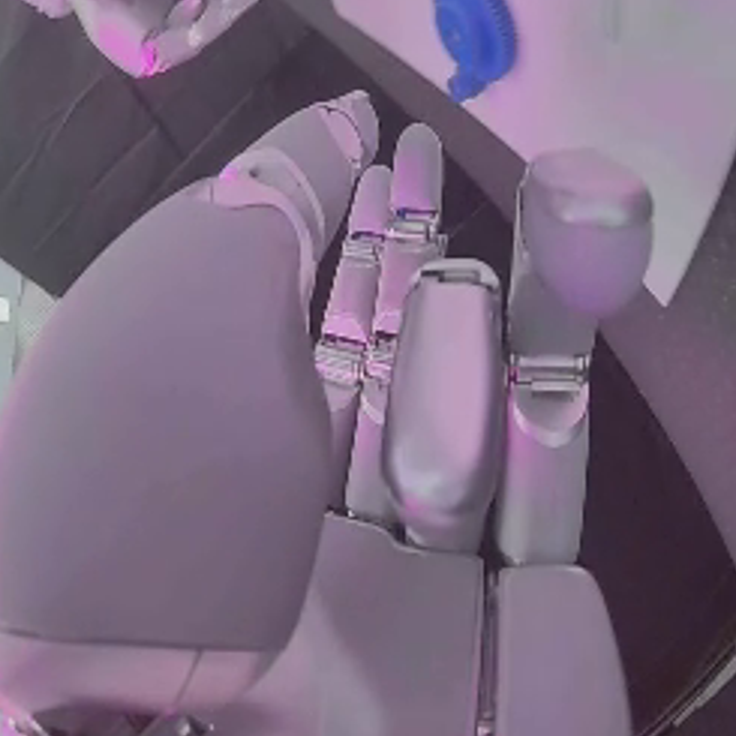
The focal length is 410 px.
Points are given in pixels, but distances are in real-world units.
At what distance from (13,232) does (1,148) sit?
0.260 meters

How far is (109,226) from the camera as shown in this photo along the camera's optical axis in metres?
1.149

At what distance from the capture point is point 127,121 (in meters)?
0.989

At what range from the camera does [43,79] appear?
2.600ft

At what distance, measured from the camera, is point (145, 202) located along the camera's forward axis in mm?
1158

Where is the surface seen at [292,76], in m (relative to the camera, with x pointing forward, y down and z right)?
(1.044, -0.680, -0.198)

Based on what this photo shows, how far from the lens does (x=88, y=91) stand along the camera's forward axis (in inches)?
34.67

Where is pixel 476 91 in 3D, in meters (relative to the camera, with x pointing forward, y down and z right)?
(0.234, -0.136, 0.075)

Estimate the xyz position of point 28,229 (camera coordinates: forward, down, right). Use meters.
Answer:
(1.020, -0.344, -1.147)

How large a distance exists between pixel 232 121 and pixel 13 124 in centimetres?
72.3

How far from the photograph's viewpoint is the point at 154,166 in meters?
1.110

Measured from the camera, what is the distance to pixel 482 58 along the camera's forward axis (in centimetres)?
19.6

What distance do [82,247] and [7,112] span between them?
0.468 m

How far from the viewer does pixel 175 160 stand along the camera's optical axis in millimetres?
1131

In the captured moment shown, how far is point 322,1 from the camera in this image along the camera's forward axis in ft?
1.258
